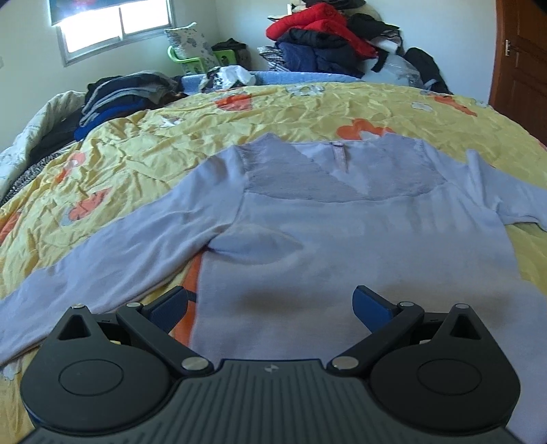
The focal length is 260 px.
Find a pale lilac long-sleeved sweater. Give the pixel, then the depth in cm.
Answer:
(342, 232), 21.1 cm

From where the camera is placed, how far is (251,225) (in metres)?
0.219

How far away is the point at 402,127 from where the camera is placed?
1.227 ft

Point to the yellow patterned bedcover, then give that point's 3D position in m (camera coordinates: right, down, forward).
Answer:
[136, 153], at (-0.225, -0.122, 0.373)

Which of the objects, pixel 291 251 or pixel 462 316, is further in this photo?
pixel 291 251

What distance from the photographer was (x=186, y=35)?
5.057 feet

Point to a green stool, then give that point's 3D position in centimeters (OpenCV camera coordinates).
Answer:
(191, 61), at (-61.4, -128.6, 161.4)

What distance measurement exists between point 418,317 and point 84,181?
0.461 m

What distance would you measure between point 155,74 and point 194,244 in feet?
2.091

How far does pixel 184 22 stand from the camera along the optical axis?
68.33 inches

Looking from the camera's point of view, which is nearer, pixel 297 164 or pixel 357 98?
pixel 297 164

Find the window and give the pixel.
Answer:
[113,24]

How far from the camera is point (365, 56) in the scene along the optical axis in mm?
1259

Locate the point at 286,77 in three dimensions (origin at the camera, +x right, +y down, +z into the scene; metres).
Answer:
(0.049, -0.476, 0.712)

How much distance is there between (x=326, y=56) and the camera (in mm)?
1180

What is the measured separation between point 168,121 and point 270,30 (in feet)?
4.821

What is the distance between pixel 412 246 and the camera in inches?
7.56

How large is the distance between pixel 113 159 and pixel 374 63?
159.5 cm

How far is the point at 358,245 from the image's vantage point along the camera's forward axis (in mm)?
200

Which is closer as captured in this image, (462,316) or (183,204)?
(462,316)

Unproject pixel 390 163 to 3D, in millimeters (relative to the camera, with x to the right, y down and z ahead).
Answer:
(148, -78, 284)
